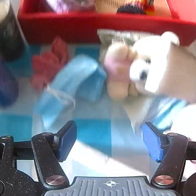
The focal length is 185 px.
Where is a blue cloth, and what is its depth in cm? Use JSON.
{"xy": [74, 84], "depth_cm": 21.2}
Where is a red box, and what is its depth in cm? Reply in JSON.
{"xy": [111, 21], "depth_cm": 23.3}
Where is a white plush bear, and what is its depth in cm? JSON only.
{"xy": [143, 64], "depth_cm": 21.8}
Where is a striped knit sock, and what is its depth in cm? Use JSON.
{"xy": [140, 2], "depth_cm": 26.6}
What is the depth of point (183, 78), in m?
0.206
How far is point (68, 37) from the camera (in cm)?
26.1
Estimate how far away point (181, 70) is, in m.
0.201
